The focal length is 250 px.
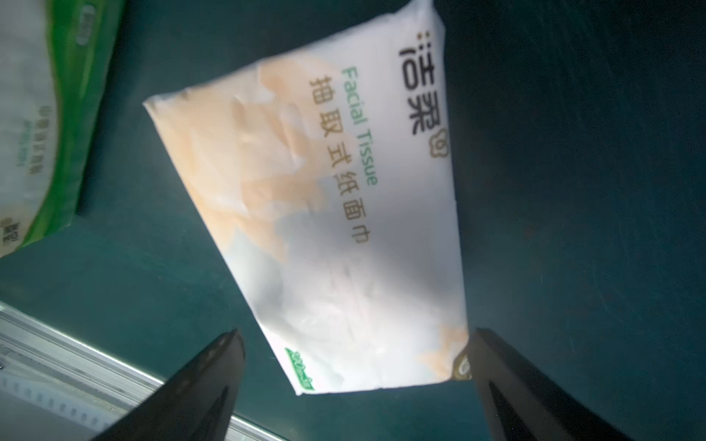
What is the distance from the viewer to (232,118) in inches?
2.80

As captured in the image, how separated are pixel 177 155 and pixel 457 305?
0.107 m

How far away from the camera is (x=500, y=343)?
0.082 m

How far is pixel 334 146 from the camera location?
2.87 inches

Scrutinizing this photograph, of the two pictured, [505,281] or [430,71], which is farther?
[505,281]

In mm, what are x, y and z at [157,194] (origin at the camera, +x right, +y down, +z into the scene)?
(-113, -8, 143)

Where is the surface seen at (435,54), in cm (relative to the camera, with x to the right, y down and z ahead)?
(2.1, -3.7, 6.3)

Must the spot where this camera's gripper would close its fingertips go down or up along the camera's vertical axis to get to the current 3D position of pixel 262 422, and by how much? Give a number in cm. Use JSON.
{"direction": "down", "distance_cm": 13.4}

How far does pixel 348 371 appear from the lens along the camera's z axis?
0.107 metres

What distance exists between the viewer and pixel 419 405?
7.97 inches

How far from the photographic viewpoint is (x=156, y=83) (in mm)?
120

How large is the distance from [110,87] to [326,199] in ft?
0.431

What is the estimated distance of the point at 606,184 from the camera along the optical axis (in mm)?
122

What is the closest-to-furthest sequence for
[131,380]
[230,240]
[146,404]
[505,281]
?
[146,404]
[230,240]
[505,281]
[131,380]

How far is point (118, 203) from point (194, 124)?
12.2cm

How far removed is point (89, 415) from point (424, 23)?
1.350ft

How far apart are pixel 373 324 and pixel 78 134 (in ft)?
0.524

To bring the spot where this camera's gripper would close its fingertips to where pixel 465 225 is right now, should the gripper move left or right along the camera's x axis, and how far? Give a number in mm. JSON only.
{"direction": "right", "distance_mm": 62}

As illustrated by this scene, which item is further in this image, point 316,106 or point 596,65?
point 596,65

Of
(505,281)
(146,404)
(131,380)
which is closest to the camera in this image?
(146,404)

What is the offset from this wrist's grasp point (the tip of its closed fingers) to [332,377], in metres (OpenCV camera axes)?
(-0.010, 0.019, 0.014)

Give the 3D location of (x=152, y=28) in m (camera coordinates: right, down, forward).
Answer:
(-0.091, -0.076, 0.111)

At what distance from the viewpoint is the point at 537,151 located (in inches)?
4.64

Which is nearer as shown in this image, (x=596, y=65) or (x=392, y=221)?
(x=392, y=221)

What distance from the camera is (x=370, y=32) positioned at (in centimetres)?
6.2

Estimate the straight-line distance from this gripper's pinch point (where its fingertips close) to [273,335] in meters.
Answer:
0.034

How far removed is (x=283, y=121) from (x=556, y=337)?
206mm
